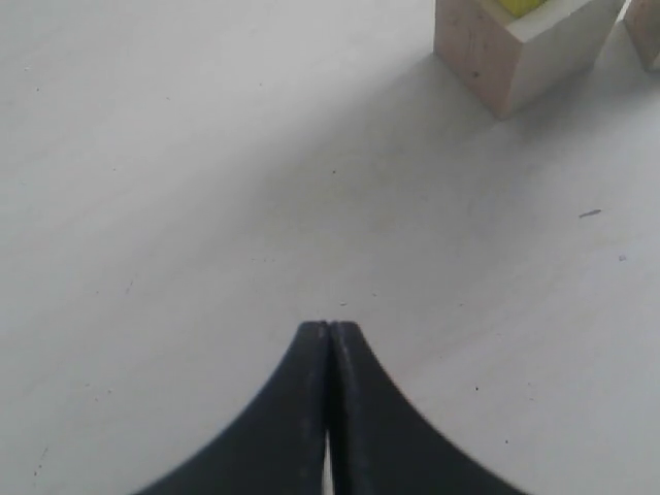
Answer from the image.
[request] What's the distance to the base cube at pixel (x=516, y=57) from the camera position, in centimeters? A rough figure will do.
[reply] roughly 29 centimeters
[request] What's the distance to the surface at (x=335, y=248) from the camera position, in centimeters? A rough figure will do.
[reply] roughly 34 centimeters
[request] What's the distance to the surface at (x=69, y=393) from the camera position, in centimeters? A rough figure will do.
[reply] roughly 34 centimeters
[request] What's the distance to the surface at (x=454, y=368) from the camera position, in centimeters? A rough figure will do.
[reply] roughly 30 centimeters
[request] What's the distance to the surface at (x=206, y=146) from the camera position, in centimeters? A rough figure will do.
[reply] roughly 39 centimeters
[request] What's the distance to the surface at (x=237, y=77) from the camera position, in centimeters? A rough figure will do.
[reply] roughly 40 centimeters
